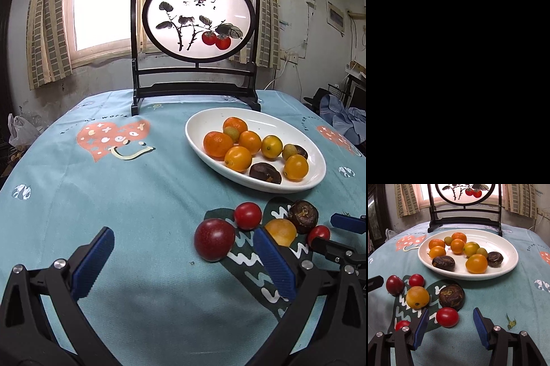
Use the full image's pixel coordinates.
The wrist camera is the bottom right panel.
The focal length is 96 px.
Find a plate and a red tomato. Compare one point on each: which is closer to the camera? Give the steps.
Plate: at (508, 268), depth ~ 16.0 cm
Red tomato: at (447, 317), depth ~ 11.8 cm
Depths: 11.8 < 16.0
Closer to the camera: red tomato
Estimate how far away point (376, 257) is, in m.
0.316
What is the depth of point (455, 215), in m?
0.877
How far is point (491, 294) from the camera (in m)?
0.155
